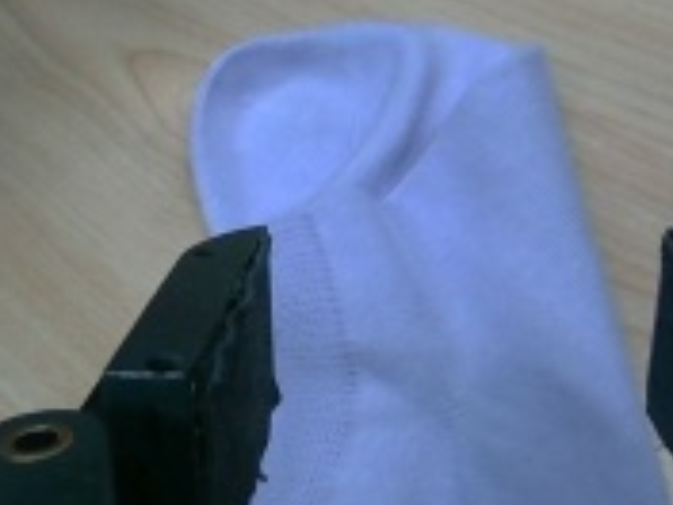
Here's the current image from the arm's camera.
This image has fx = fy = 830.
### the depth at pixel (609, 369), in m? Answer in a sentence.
Looking through the camera, pixel (609, 369) is about 0.142 m away.

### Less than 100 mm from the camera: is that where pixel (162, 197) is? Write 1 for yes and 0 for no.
0

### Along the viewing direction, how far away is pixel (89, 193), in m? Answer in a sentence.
Pixel (89, 193) sits 0.191 m from the camera.

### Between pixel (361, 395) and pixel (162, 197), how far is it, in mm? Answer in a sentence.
Taking depth into account, pixel (162, 197) and pixel (361, 395) are 70 mm apart.

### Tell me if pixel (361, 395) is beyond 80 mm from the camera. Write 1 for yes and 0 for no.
1

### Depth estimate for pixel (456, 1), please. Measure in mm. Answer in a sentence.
Pixel (456, 1) is at a depth of 200 mm.

